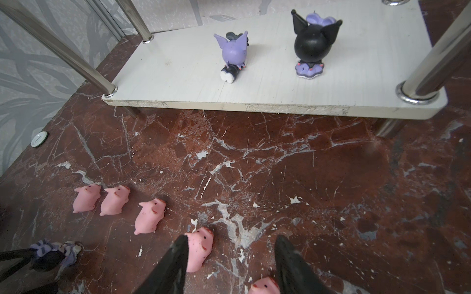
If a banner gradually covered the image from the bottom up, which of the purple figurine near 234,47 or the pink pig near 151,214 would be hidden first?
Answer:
the pink pig
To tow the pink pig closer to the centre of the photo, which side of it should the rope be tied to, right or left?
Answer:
right
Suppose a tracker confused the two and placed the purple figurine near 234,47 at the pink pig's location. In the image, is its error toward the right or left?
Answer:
left
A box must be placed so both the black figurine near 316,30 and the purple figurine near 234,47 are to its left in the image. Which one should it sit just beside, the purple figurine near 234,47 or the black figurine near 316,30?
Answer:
the black figurine
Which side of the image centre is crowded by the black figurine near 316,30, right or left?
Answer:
right
